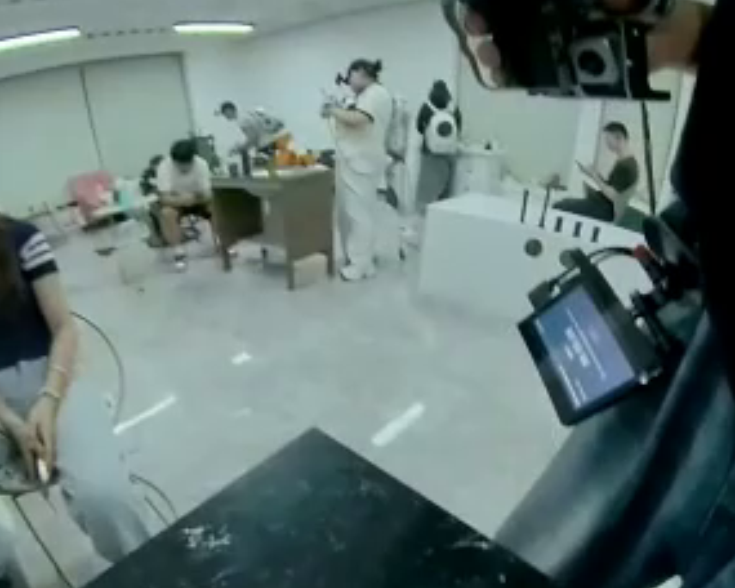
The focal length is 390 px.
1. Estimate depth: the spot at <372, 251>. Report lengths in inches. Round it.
119
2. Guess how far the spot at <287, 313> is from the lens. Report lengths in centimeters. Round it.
241
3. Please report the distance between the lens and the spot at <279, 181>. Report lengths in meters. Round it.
2.54
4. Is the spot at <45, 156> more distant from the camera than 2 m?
yes
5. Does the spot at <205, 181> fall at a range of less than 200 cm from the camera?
no
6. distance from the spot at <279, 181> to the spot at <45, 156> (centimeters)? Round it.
411
